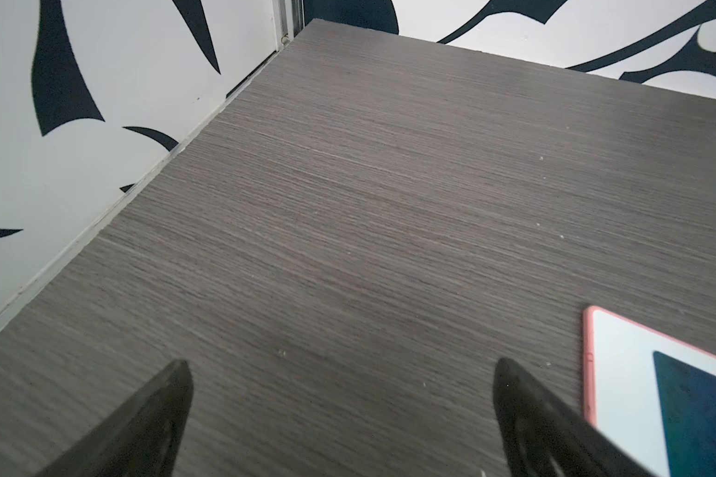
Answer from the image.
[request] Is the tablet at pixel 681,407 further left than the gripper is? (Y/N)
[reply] N
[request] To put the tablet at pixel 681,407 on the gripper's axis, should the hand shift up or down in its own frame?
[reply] down
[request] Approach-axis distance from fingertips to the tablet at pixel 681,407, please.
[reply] 26 mm
